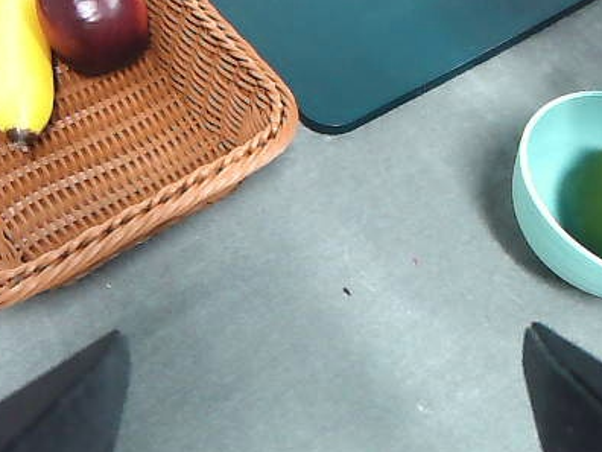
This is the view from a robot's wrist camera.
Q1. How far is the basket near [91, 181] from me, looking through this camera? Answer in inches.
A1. It's about 15.9in away.

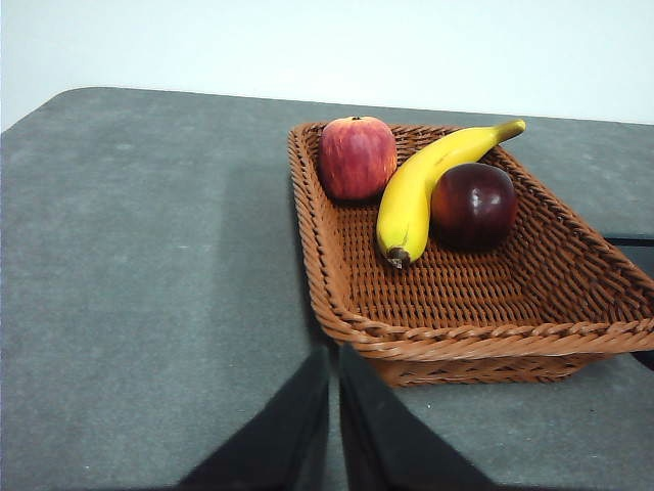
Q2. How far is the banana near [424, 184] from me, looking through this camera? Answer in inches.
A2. It's about 14.5in away.

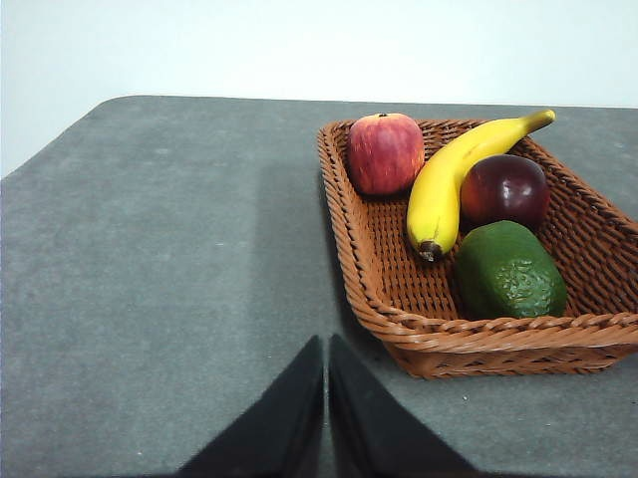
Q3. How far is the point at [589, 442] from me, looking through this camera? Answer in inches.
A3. It's about 9.0in away.

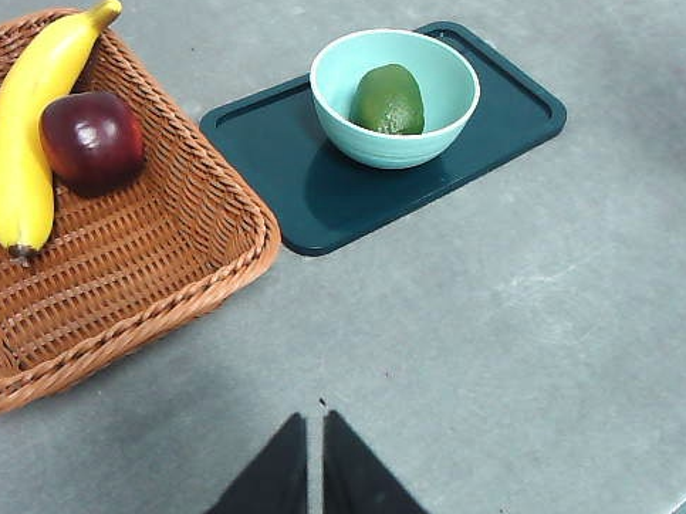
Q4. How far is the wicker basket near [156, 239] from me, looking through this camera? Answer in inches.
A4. It's about 16.8in away.

